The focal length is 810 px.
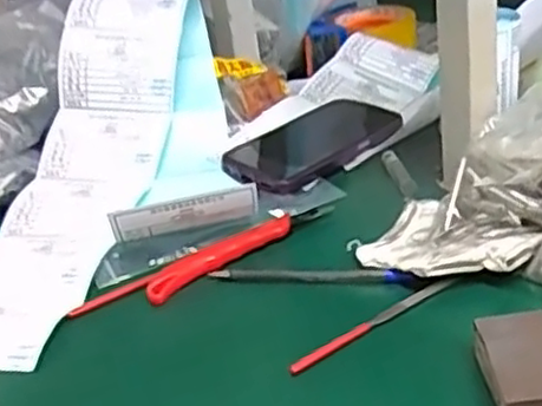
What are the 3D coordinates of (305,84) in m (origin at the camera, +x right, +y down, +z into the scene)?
(0.036, -0.122, 0.836)

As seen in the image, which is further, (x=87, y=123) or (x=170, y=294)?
(x=87, y=123)

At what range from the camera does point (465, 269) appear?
504mm

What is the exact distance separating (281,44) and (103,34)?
23.9cm

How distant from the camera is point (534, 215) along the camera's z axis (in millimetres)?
521

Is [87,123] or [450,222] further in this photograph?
[87,123]

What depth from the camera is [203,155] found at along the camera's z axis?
69.6 centimetres

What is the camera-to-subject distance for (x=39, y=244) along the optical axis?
2.029 feet

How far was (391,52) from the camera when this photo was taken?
841mm

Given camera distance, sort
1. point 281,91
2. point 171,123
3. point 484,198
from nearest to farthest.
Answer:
point 484,198 < point 171,123 < point 281,91

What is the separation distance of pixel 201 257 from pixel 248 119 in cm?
22.6

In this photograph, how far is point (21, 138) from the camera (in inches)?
28.69

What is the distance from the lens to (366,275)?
0.53m

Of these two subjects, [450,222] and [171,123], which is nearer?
[450,222]

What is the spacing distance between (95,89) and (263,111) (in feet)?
0.51

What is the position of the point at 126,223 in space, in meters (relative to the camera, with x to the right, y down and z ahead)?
(-0.098, 0.014, 0.559)

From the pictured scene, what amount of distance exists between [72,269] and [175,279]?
82 millimetres

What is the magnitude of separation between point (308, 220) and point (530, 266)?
172 mm

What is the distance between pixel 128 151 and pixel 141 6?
14.0 cm

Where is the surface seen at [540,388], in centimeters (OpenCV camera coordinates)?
(13.0, 9.0, 38.0)

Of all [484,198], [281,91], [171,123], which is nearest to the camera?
[484,198]

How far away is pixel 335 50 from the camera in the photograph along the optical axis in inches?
33.66

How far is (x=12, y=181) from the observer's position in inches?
27.61
